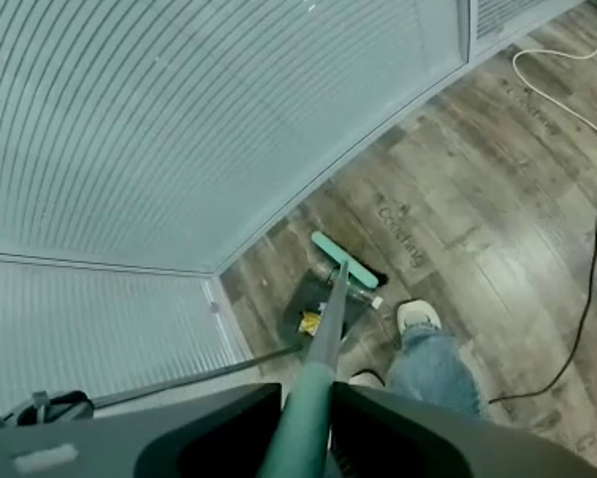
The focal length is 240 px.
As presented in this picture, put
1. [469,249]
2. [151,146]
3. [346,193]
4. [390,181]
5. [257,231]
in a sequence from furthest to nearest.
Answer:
[257,231], [346,193], [390,181], [469,249], [151,146]

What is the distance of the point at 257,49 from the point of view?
16.38 inches

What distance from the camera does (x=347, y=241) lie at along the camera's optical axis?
0.74m

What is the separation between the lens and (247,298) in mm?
885

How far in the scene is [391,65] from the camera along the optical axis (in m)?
0.57

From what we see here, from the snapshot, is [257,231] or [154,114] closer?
[154,114]

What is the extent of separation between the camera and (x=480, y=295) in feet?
1.71

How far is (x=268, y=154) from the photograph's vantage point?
65.8cm

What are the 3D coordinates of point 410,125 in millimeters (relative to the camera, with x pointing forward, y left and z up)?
(712, -358, 374)

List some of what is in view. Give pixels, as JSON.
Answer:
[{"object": "broom handle", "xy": [311, 412]}]

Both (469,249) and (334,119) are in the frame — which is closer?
(469,249)

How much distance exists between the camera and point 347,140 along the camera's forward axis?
748 millimetres

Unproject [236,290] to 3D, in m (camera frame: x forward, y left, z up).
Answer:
(0.922, 0.247, -0.201)

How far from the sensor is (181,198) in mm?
626

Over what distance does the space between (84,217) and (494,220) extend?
41.48 inches

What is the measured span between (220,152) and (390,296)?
0.59m

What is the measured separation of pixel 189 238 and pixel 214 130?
0.39 metres

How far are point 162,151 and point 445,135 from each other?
2.538 feet
